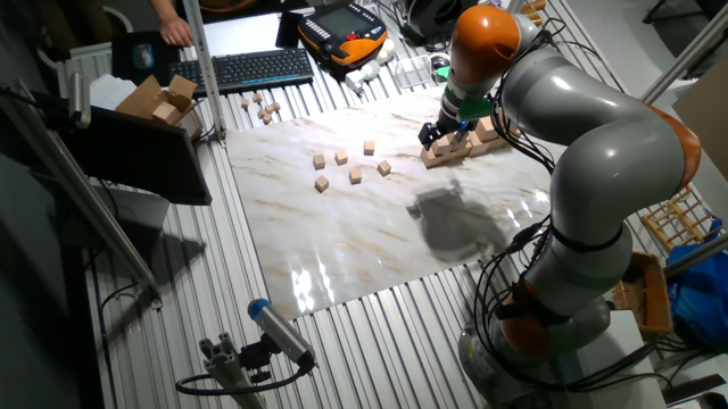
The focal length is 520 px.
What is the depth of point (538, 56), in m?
0.865
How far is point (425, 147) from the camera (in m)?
1.309
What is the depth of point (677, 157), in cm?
70.5
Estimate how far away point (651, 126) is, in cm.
72.1
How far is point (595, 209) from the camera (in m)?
0.719
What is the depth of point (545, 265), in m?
0.904
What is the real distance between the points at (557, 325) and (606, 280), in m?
0.128
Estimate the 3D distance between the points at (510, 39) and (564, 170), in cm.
34.6
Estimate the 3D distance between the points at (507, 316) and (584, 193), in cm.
34.6
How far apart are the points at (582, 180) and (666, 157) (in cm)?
11.3
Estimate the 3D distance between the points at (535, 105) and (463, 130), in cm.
44.0
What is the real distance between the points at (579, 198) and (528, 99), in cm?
20.8
